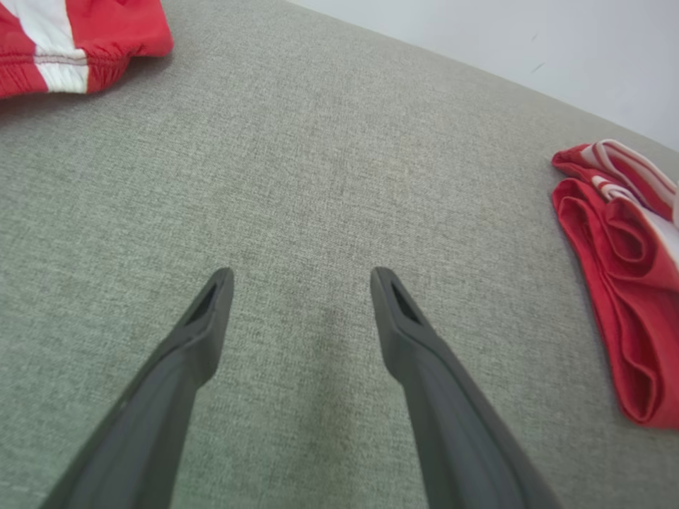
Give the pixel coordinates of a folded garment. <629, 311>
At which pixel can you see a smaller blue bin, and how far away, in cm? no smaller blue bin in view
